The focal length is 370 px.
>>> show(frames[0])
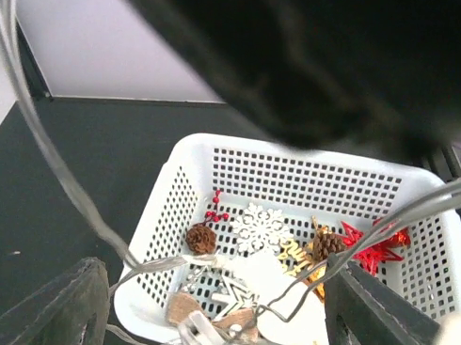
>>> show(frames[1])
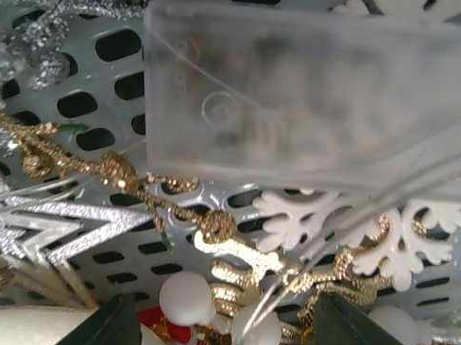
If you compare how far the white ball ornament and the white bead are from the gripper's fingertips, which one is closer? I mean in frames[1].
white bead
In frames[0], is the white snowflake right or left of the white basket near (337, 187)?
left
